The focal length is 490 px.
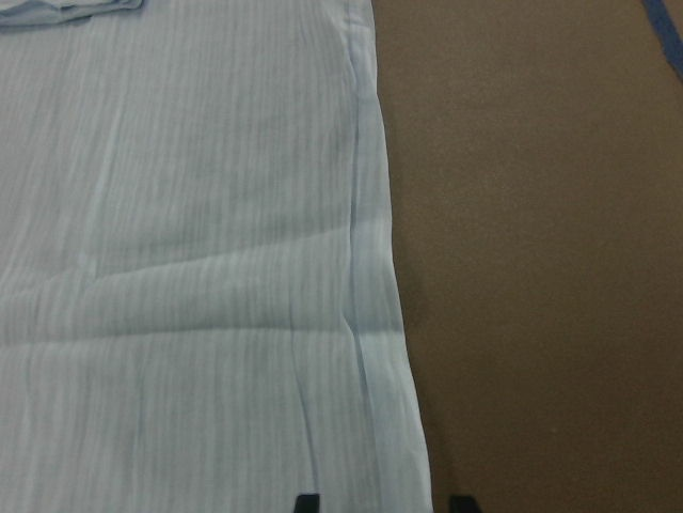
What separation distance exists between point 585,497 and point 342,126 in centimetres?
16.8

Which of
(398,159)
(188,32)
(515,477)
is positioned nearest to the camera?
(515,477)

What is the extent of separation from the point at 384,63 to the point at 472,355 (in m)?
0.144

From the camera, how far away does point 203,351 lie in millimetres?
187

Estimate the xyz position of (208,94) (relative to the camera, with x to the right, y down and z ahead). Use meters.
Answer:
(-0.066, -0.079, 0.242)

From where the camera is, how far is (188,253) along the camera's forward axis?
0.677ft

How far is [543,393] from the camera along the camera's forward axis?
0.167m

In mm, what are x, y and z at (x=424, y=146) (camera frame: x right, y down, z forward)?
(35, -47, 214)

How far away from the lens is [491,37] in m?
0.236

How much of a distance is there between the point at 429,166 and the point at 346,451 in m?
0.118

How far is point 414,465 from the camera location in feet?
0.529

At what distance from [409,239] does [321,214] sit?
0.038 meters

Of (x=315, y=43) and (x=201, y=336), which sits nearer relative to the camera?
(x=201, y=336)

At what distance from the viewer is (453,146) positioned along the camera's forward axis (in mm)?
213

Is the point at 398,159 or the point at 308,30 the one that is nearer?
the point at 398,159

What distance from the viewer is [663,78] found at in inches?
8.45

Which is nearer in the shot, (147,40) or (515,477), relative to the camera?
(515,477)

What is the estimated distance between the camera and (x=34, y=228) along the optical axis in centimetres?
22.1

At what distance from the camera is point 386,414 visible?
16.9 centimetres

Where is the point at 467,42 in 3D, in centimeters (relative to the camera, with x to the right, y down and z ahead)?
(6.0, -10.2, 23.7)

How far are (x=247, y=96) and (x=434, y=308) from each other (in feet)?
0.449

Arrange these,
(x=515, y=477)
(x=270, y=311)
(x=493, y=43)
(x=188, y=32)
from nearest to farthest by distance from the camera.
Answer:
(x=515, y=477)
(x=270, y=311)
(x=493, y=43)
(x=188, y=32)

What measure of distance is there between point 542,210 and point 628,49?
0.095 meters
